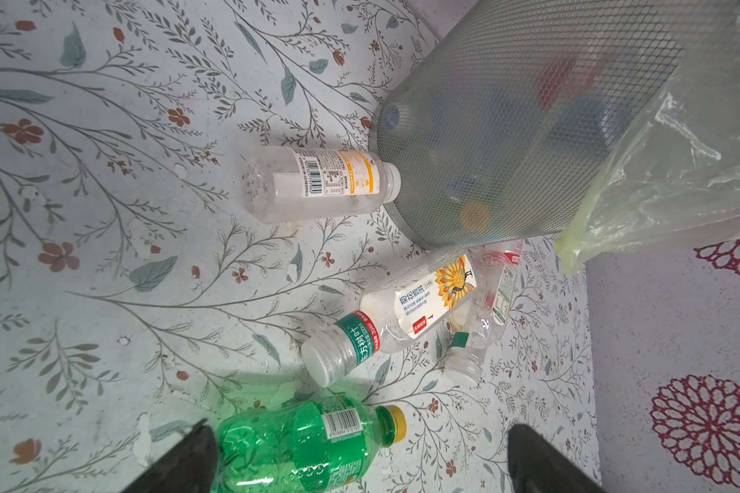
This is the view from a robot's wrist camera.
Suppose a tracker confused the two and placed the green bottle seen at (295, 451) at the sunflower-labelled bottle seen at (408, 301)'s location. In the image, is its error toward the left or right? Right.
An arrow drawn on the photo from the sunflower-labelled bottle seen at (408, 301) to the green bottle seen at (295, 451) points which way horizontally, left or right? Left.
